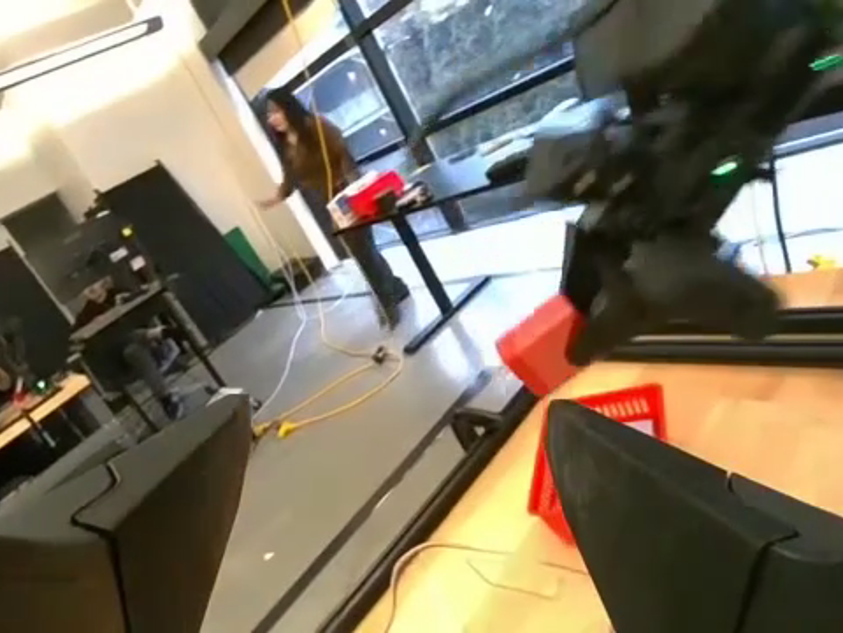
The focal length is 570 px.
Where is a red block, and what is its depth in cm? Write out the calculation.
Location: (534, 343)
Edge pixels: (514, 373), (580, 322)
Span in the image = √((580 − 514)² + (373 − 322)²) = 83 px
Physical span ≈ 5.1 cm
Distance = focal length × physical span ÷ span in the image = 570 × 5.1 ÷ 83 = 35.0 cm
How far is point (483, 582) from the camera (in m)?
0.516
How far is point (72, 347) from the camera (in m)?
3.232
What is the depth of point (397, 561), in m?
0.583
